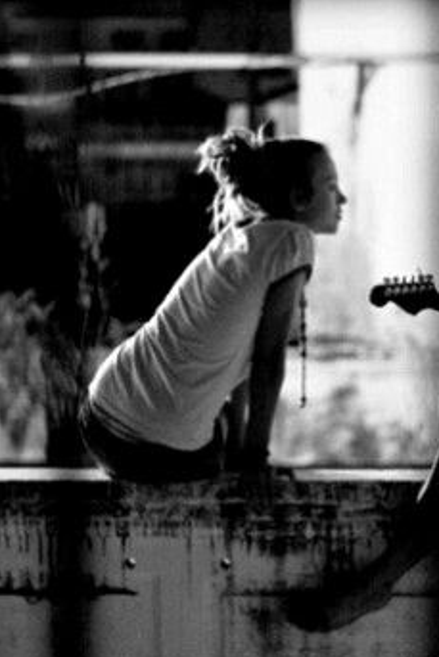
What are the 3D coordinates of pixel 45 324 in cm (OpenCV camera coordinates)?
(-118, -3, 1014)

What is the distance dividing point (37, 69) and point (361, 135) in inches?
120

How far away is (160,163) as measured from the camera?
863 cm

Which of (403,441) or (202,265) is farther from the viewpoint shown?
(403,441)

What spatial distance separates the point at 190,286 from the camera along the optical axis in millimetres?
3860

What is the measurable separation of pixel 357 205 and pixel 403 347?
0.81 m

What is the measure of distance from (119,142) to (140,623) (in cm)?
524

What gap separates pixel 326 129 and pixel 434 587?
14.7 ft

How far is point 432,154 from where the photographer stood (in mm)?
3354

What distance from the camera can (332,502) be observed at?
3783 millimetres

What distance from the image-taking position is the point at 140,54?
26.9 ft

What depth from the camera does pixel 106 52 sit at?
823cm

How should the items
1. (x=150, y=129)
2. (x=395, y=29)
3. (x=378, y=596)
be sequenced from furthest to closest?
(x=150, y=129), (x=395, y=29), (x=378, y=596)

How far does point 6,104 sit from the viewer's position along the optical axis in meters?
10.0

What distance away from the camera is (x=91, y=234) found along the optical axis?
9184mm

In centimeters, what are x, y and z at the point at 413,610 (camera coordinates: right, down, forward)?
(49, 71, 379)

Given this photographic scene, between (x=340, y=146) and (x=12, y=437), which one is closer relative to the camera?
(x=340, y=146)

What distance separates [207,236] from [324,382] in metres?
1.38

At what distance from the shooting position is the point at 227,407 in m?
4.17

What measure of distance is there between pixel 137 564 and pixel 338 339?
425 centimetres

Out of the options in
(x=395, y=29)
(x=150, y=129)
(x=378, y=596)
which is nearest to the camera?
(x=378, y=596)

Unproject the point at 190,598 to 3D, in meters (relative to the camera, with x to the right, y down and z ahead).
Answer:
(-0.07, 0.68, 3.82)

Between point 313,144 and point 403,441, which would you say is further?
point 403,441
